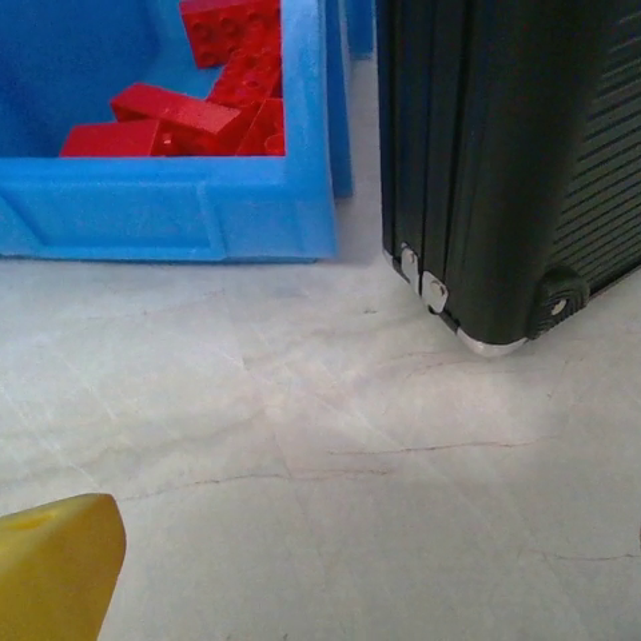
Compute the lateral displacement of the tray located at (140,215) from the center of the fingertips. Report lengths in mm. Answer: 81 mm left
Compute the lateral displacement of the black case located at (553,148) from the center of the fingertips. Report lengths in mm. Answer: 36 mm right
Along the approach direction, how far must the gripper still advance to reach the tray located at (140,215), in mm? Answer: around 107 mm
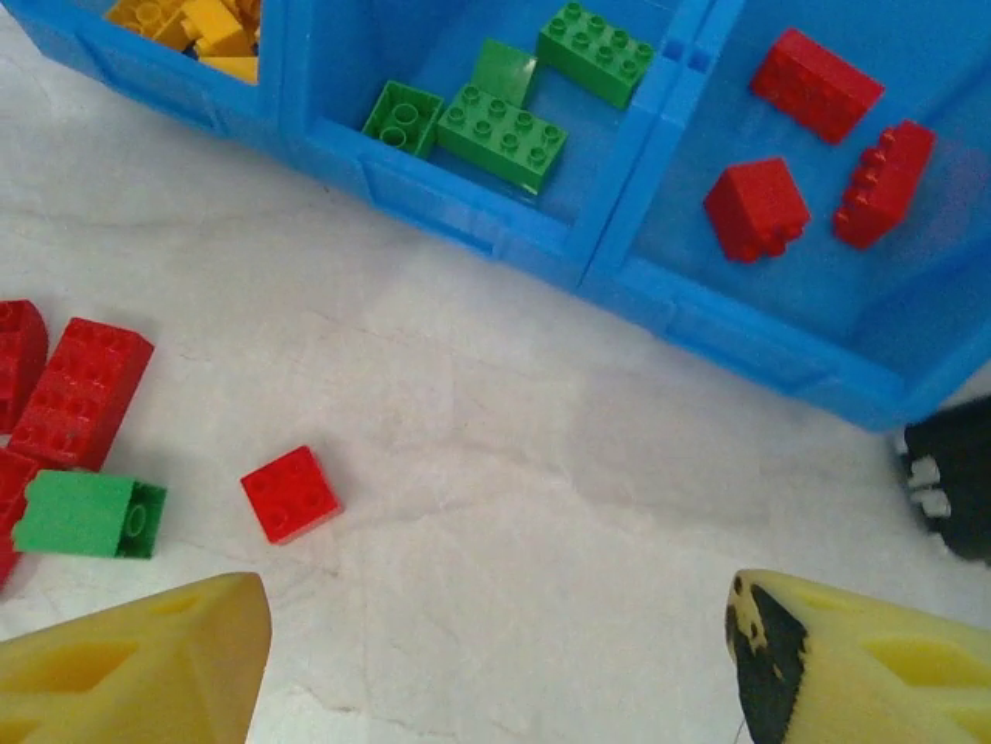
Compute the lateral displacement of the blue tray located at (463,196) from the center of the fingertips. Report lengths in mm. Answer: 13 mm left
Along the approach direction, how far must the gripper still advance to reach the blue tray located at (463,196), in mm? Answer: around 209 mm
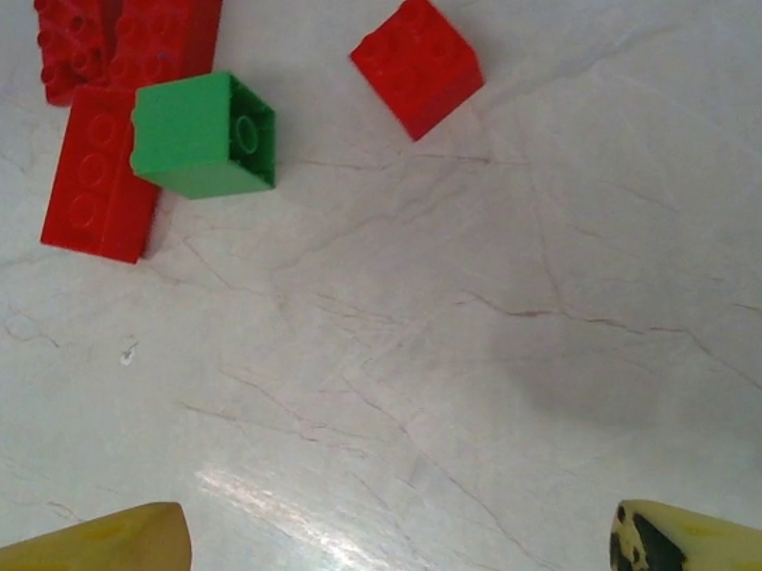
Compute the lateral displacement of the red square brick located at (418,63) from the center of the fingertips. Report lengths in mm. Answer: 7 mm right
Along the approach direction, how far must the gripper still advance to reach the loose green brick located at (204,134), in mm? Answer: around 126 mm
